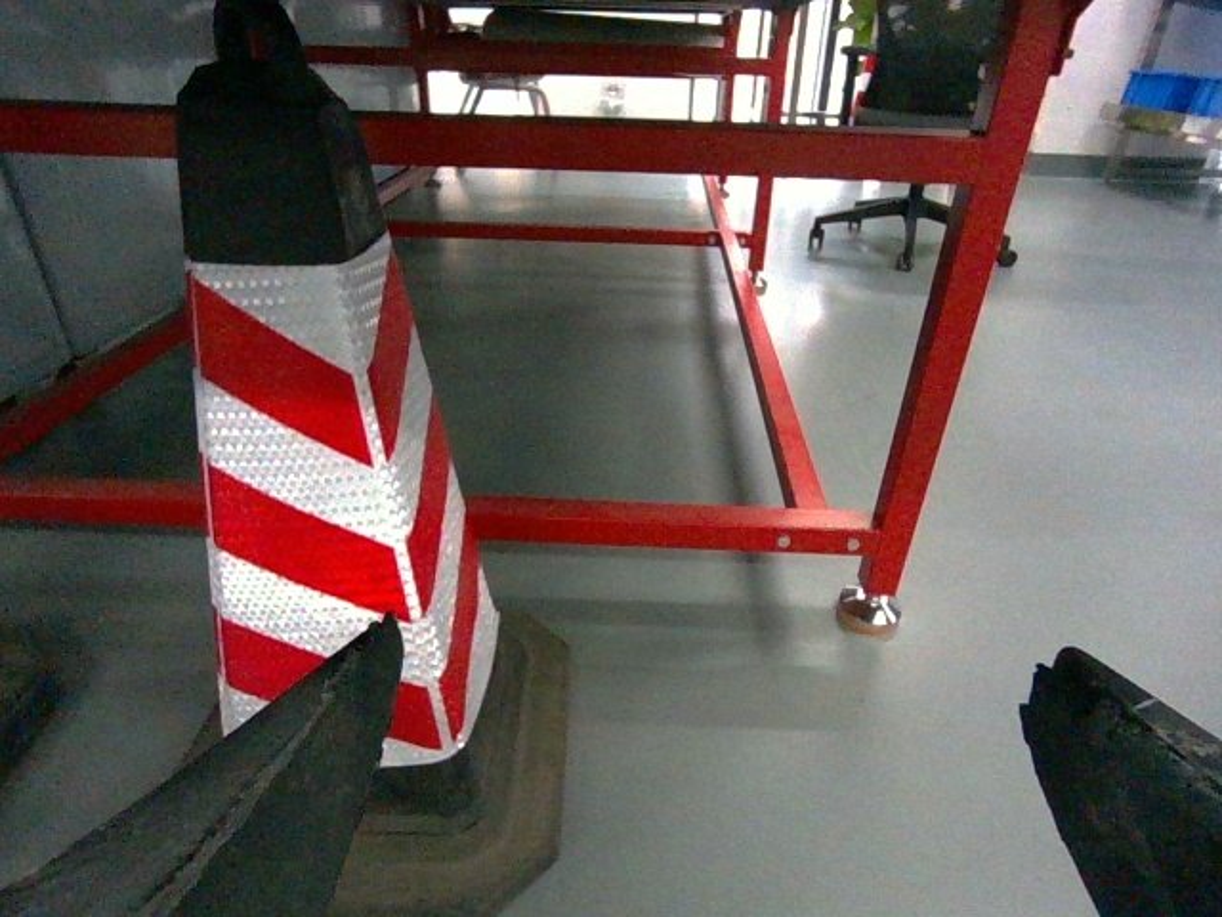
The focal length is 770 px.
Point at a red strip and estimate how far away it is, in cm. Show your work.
Position in the image: (252, 362)
Opposite edges: (195, 326), (363, 428)
Size in pixels = √((363 − 195)² + (428 − 326)²) = 197 px
Physical size ≈ 12.0 cm
Distance from the camera = focal length × physical size / size in pixels = 770 × 12.0 / 197 = 46.9 cm
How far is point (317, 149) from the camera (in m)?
0.45
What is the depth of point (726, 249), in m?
1.88
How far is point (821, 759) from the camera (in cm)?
78.1
